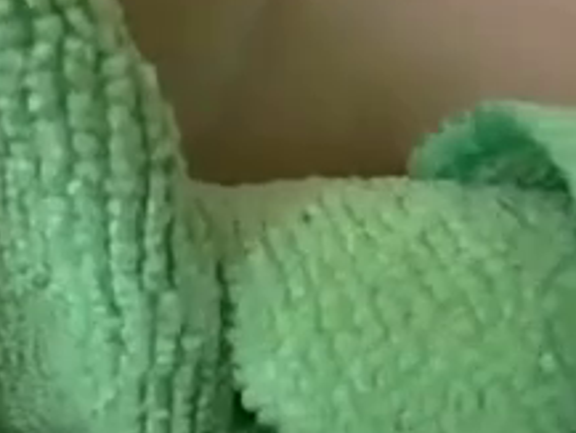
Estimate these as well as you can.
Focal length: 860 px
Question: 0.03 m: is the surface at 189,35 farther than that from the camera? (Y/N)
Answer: Y.

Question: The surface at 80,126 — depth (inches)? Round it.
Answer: About 3 in.

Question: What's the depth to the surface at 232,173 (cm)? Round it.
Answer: About 9 cm.

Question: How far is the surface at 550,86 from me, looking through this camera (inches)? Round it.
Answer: About 3 in.

